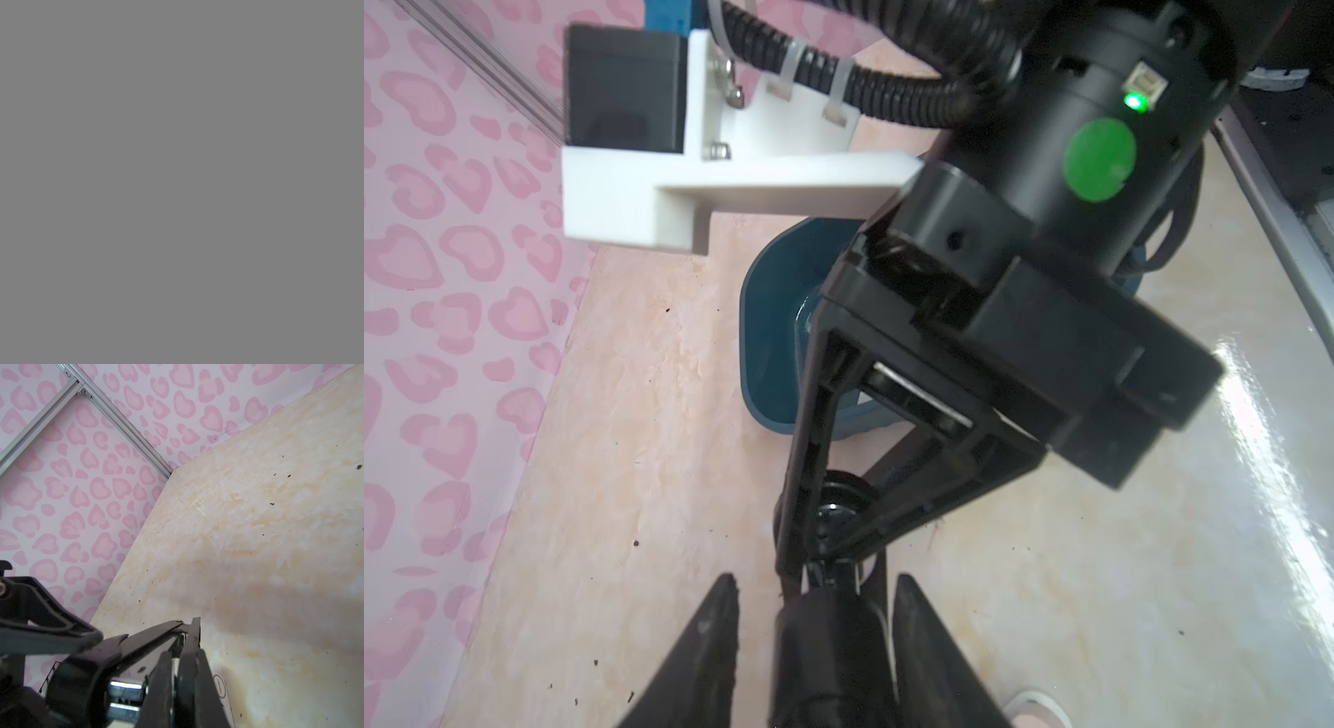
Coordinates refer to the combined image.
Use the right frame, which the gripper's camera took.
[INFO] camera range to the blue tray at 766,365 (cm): 31.7
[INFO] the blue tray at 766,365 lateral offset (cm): left: 3.1
